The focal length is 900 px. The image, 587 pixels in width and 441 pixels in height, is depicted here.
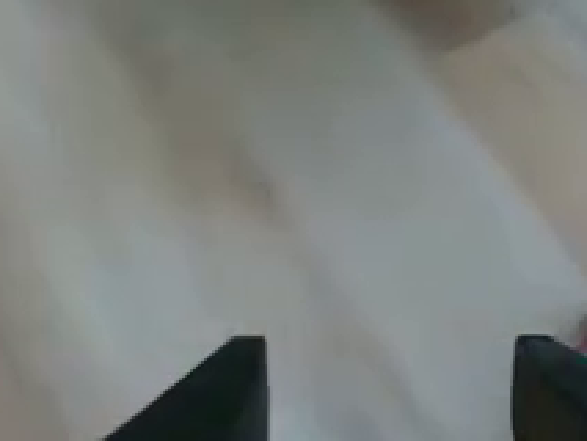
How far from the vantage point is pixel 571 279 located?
172mm

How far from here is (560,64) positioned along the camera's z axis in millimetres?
200

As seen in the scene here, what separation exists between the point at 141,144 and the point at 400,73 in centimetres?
5.8

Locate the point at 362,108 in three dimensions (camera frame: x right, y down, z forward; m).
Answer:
(0.014, -0.023, 0.187)

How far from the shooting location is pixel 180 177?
0.173 metres

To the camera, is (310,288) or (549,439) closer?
(549,439)

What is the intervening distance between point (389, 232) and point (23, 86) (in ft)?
0.258

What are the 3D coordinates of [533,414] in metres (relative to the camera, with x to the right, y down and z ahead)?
(0.025, 0.021, 0.094)

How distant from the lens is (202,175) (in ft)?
0.572

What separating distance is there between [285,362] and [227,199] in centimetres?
3.4

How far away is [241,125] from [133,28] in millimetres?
33

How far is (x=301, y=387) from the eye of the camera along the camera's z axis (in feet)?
0.509

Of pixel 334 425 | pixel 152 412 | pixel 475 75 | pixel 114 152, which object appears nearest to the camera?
pixel 152 412

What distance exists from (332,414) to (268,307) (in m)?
0.023

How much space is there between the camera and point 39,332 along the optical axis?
6.08 inches

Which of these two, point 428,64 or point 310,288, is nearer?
point 310,288

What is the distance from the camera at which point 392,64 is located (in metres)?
0.194

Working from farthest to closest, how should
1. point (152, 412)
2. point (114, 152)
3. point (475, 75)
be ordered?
point (475, 75) > point (114, 152) > point (152, 412)

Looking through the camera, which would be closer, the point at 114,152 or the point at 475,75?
the point at 114,152

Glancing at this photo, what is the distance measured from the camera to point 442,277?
0.169 m

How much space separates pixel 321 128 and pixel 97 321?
0.060 metres

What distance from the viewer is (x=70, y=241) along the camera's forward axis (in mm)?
164

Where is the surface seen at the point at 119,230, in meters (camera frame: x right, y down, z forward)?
(-0.032, 0.002, 0.166)
